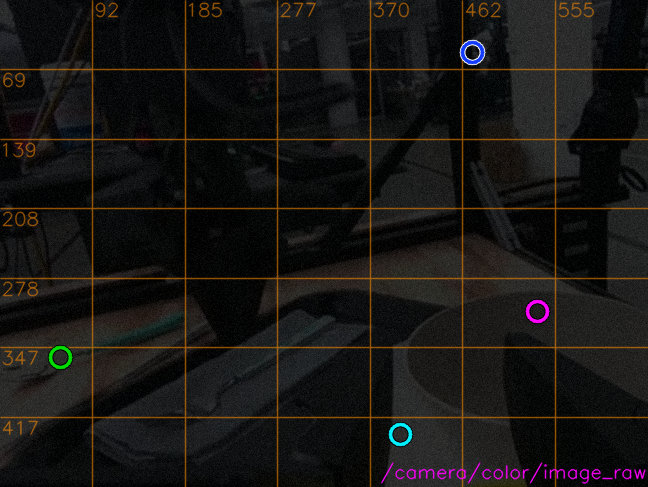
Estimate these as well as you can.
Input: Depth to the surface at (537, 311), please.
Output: 0.391 meters
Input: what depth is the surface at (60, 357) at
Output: 0.635 meters
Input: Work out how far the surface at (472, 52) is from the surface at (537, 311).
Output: 0.486 meters
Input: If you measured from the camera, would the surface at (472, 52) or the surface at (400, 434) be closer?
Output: the surface at (400, 434)
